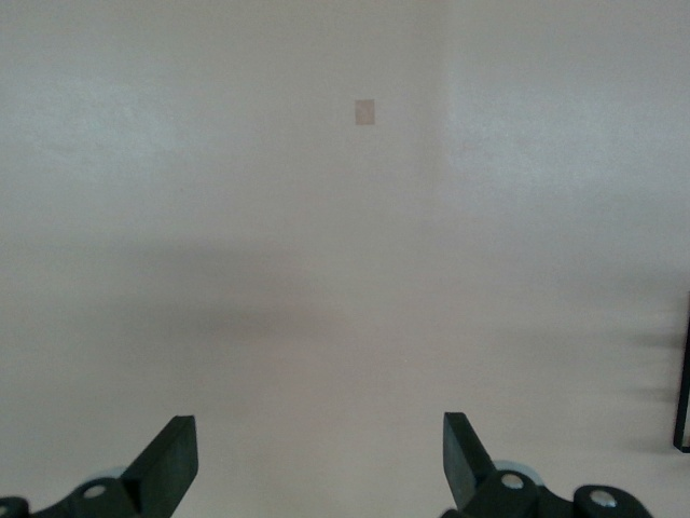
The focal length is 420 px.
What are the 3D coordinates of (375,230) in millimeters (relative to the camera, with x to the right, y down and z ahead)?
(35, -43, 537)

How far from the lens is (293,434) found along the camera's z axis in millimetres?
590

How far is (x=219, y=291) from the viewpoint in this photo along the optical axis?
1.832 feet

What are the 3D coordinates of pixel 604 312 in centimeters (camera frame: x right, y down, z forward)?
(33.6, 6.4, 54.4)

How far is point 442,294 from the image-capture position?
548 millimetres

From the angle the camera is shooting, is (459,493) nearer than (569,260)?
Yes

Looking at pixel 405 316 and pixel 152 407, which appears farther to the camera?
pixel 152 407

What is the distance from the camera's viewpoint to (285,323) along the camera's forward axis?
0.56 m

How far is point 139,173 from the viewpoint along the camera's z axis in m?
0.54

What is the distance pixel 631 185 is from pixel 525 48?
214mm

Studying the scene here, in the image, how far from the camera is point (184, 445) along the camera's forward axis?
0.459 ft

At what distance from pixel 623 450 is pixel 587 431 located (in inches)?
2.36

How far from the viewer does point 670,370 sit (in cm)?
55.5

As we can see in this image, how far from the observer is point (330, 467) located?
0.60 metres

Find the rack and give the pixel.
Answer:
(687,378)

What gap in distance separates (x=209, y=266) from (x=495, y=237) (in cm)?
37.4

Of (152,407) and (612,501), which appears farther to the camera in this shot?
(152,407)

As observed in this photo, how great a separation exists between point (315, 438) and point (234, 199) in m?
0.35
